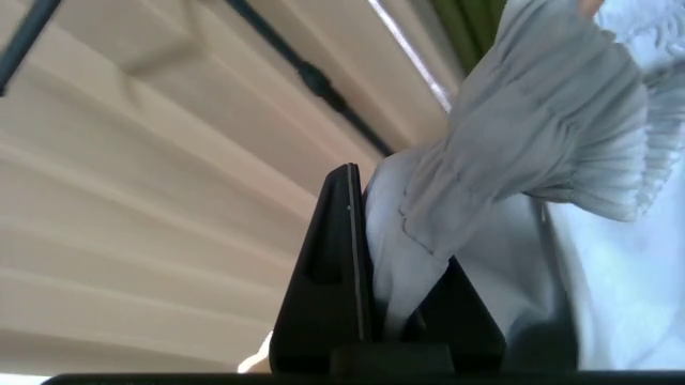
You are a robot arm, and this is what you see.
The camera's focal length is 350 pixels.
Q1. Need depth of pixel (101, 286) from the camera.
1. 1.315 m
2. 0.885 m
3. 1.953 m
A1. 2.

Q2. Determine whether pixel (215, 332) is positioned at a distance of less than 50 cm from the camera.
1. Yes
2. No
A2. 2.

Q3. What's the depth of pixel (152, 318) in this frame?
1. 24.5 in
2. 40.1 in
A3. 2.

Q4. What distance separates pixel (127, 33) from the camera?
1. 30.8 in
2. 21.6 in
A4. 2.

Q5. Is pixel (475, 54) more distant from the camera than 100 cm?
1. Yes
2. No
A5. 2.

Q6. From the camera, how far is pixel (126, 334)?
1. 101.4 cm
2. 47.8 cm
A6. 1.

